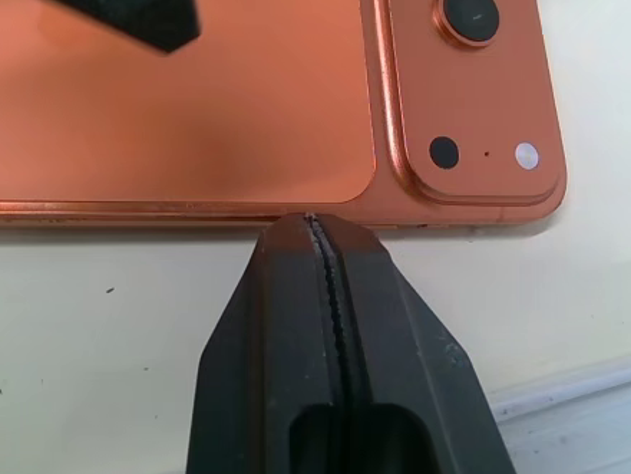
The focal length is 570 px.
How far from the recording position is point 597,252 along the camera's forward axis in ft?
0.447

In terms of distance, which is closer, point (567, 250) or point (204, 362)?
point (204, 362)

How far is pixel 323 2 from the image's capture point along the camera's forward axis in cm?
11.2

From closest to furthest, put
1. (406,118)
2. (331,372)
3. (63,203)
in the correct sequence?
1. (331,372)
2. (63,203)
3. (406,118)

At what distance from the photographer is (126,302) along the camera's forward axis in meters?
0.095

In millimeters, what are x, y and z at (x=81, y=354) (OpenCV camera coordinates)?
(-40, 20, 94)

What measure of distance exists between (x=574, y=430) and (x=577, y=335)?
2.0 cm

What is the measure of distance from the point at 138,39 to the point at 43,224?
36mm

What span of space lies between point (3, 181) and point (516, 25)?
0.113 meters

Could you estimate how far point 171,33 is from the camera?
0.071 m

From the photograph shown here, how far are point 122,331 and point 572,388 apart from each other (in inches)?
3.49

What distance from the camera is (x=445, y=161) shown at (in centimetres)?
11.4

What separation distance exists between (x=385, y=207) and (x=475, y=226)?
26 millimetres

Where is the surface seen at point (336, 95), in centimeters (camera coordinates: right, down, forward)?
(0.4, -2.7, 10.9)

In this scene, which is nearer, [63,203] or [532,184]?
[63,203]

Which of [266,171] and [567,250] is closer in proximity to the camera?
[266,171]

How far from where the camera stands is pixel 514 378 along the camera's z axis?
11.8cm

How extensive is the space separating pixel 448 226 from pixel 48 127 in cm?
8.0

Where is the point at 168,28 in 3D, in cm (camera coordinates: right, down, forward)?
(-1.9, -2.7, 7.0)

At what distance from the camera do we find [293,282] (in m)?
0.071

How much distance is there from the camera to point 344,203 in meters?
0.104

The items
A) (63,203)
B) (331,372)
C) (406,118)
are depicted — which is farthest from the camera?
(406,118)

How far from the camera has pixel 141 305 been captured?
96mm
